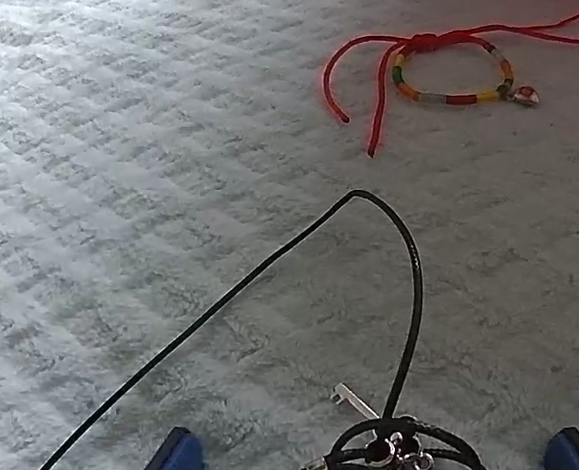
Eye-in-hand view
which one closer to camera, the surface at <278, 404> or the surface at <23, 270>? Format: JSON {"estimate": "surface at <278, 404>"}
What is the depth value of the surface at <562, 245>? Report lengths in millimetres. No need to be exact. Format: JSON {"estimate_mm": 134}
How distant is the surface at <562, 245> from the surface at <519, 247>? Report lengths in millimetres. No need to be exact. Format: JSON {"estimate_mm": 13}
